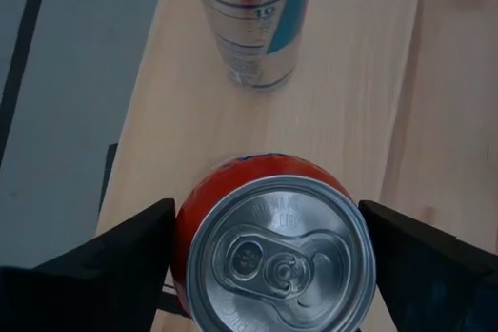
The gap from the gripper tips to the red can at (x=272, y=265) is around 2.4 centimeters.
